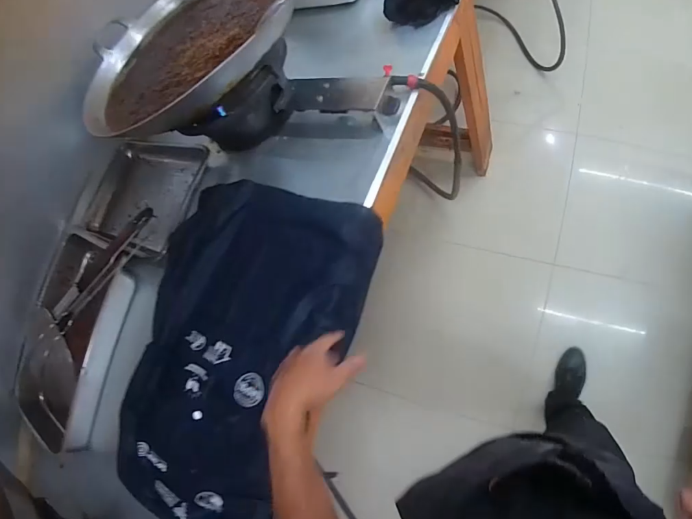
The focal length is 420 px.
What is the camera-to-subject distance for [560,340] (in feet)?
4.287

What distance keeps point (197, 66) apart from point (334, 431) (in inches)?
48.74

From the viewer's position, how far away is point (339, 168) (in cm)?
80.4

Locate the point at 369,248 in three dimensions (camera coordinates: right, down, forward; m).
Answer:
(0.040, -0.020, 0.738)

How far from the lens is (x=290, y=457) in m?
0.409

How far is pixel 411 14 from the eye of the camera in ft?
2.862

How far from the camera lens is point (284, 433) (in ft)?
1.392

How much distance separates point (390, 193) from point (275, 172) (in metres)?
0.258

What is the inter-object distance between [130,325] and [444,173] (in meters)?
1.366

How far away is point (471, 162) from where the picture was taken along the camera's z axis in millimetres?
1596

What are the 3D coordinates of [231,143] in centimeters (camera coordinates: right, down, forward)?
(-28.1, -26.9, 95.9)

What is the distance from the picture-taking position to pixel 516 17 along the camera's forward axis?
1.973 m

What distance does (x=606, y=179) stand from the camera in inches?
58.16

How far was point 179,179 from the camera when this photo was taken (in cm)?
106.6

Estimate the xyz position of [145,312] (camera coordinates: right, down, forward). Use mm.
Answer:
(-459, 121, 877)
